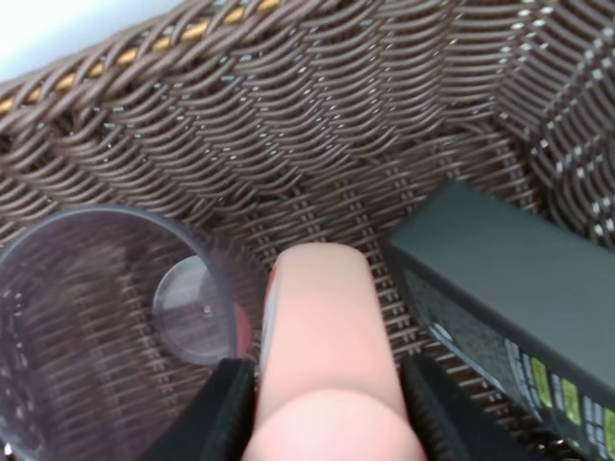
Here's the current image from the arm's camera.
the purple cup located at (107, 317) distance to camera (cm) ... 23.4
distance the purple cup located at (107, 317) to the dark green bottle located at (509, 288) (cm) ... 15.6
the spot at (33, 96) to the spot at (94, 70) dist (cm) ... 2.0
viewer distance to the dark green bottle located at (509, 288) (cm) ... 15.8
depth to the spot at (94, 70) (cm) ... 17.5
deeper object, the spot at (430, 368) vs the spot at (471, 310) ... spot at (471, 310)
